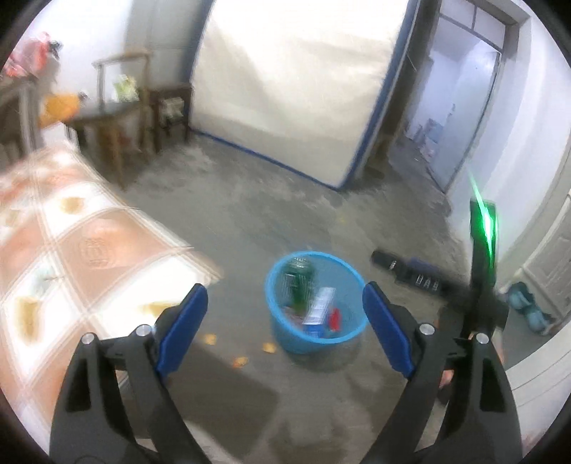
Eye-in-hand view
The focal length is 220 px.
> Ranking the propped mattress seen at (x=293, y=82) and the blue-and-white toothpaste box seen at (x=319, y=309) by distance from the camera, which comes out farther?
the propped mattress
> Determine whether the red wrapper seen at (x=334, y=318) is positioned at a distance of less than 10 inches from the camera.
no
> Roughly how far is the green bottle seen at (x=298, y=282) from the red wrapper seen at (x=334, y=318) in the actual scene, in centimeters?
approx. 14.9 centimeters
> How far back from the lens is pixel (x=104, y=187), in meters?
approx. 0.206 meters
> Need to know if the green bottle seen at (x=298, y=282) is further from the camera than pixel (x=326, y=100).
no
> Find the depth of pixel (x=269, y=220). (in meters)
approx. 0.972 meters
